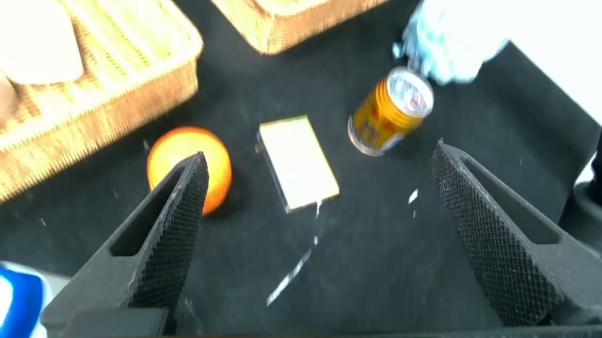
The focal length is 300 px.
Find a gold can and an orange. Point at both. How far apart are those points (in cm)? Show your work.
Gold can: at (391, 113), depth ≈ 33.4 cm
Orange: at (189, 140), depth ≈ 25.7 cm
Offset in the image plane ≈ 19.9 cm
Depth offset = 33.4 − 25.7 = 7.7 cm
Distance = √(offset in the image plane² + depth offset²) = √(19.9² + 7.7²) = 21.3 cm
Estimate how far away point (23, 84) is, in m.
0.288
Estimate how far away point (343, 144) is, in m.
0.390
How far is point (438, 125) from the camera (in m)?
0.460
